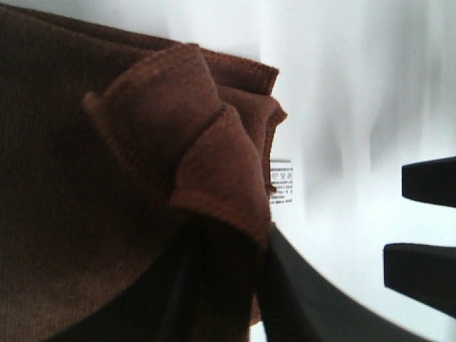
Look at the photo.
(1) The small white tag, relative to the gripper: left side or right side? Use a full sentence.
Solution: In this image, the small white tag sits on the gripper's right.
